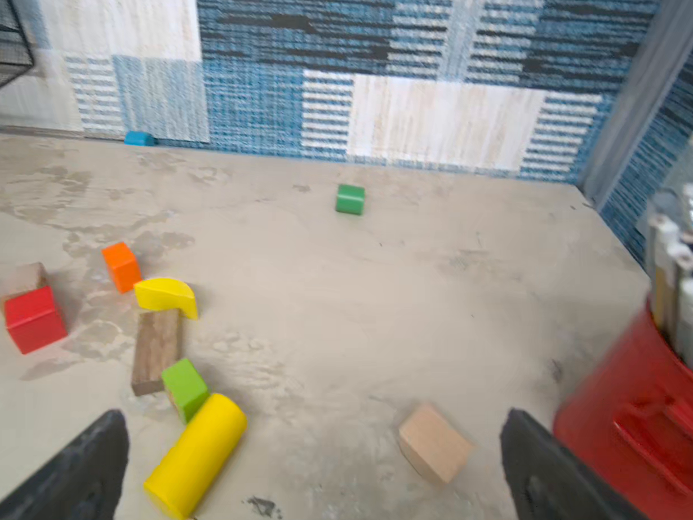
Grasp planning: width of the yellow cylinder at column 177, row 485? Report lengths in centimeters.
It measures about 2.9 cm.
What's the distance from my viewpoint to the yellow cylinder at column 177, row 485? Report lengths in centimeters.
It's about 20.2 cm away.
